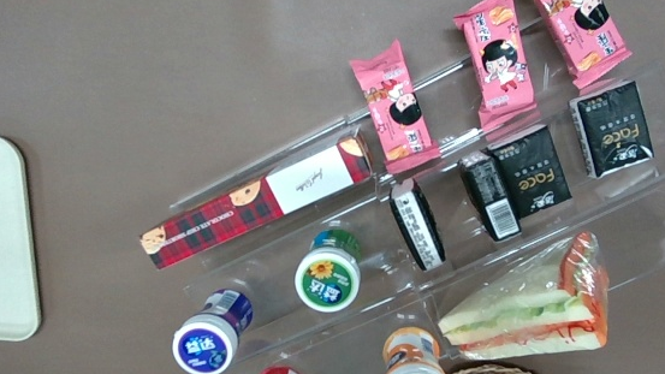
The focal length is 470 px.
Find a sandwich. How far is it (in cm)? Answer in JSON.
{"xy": [529, 310], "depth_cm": 33.1}
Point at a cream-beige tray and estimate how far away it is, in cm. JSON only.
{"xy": [0, 238], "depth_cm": 57.8}
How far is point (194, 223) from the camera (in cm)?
44.7
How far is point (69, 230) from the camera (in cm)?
57.4
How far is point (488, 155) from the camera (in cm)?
42.3
